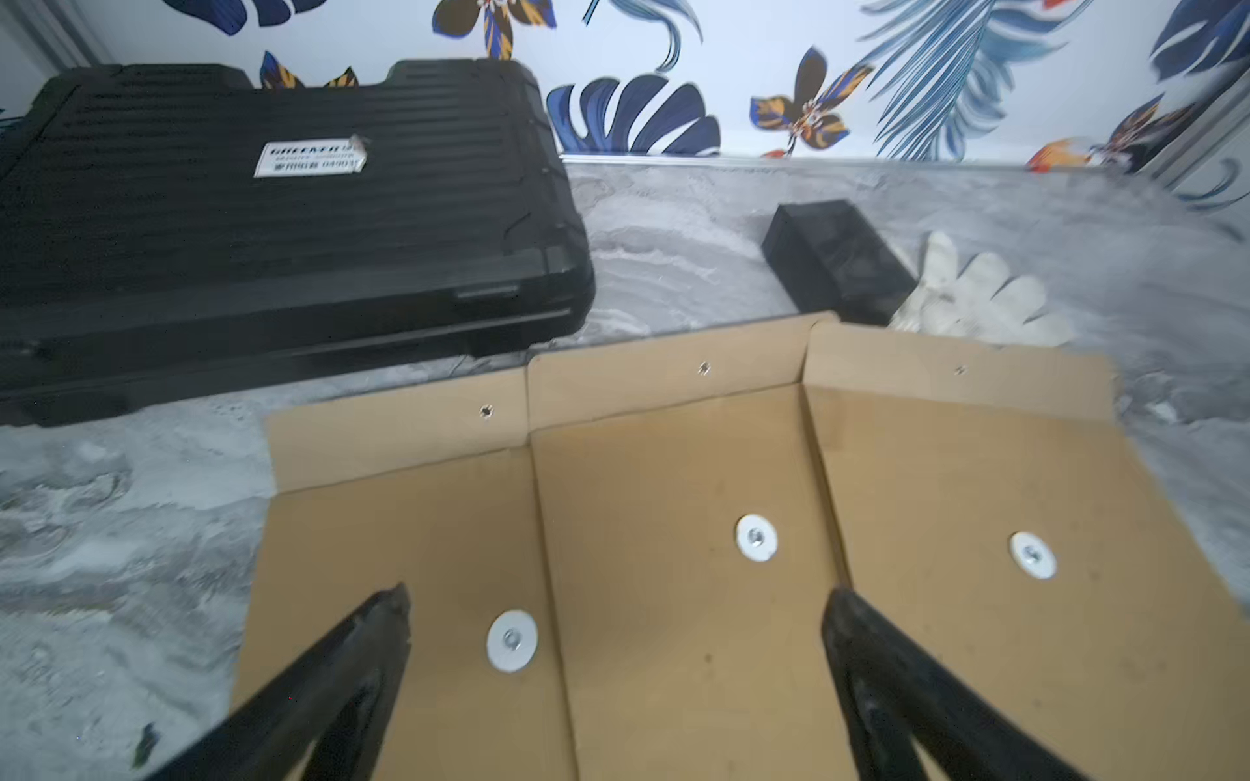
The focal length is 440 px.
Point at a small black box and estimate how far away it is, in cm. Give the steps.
Position in the image: (831, 258)
Edges: (792, 299), (875, 231)
Size in pixels = sqrt((875 - 792)**2 + (299 - 231)**2) = 107 px
Real size ~ 8.7 cm
Distance from the camera = focal length * real size / size in pixels = 440 * 8.7 / 107 = 35.8 cm
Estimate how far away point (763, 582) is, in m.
0.247
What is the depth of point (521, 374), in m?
0.260
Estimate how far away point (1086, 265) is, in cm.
45.4
